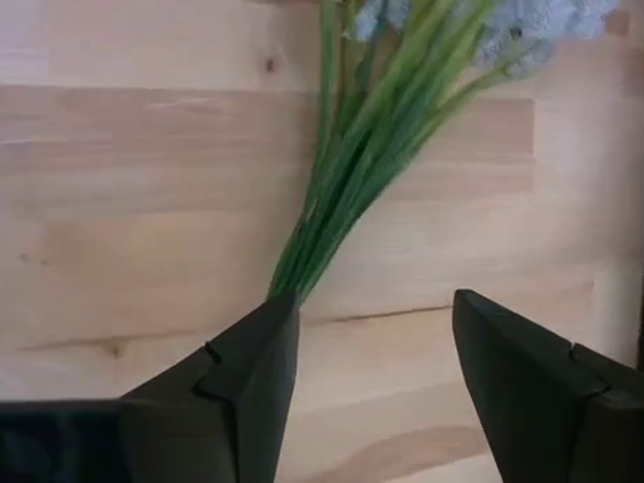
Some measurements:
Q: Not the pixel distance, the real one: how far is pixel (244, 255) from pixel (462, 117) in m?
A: 0.116 meters
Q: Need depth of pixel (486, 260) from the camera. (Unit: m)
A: 0.212 meters
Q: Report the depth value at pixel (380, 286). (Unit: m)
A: 0.196 meters
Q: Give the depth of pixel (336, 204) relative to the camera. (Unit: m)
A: 0.178 meters
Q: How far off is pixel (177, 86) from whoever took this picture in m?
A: 0.161 meters
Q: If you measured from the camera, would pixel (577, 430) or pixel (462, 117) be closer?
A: pixel (577, 430)
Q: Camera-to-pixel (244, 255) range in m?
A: 0.177 meters
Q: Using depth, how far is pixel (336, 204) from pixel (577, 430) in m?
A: 0.129 meters
